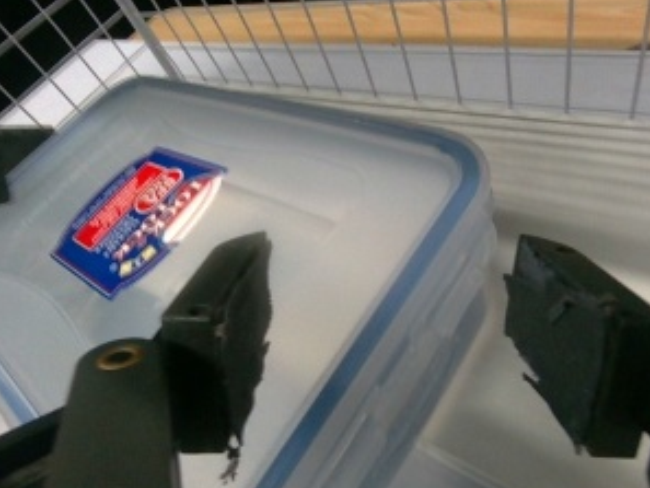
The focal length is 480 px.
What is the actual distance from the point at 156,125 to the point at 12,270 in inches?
3.47

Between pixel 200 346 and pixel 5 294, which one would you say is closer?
pixel 200 346

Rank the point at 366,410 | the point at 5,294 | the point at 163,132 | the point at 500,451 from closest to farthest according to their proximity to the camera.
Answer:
the point at 366,410 → the point at 500,451 → the point at 5,294 → the point at 163,132

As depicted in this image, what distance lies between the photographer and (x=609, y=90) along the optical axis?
8.05 inches

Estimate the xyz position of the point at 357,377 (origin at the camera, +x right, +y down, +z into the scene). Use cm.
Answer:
(0.6, 2.4, 8.6)

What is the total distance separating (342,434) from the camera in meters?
0.086

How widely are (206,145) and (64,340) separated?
3.79 inches

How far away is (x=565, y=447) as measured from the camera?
136mm

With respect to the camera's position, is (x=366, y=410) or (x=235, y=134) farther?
(x=235, y=134)

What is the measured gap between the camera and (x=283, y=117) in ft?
0.636

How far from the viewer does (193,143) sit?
21.4 cm

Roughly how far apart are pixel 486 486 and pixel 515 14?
246 mm

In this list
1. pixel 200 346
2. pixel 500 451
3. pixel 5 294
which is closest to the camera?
pixel 200 346

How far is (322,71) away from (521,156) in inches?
6.04

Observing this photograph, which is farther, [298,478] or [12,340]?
[12,340]

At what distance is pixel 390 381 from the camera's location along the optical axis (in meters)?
0.096

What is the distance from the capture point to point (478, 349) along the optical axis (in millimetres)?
165

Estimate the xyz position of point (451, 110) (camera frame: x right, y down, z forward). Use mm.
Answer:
(63, -66, 234)

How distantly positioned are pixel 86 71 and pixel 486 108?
43.0 cm

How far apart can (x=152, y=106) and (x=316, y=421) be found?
0.192m

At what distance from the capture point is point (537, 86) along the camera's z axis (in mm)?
223

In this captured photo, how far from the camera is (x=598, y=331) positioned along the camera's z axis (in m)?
0.069

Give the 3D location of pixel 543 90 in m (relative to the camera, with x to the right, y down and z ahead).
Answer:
(0.103, -0.072, 0.219)
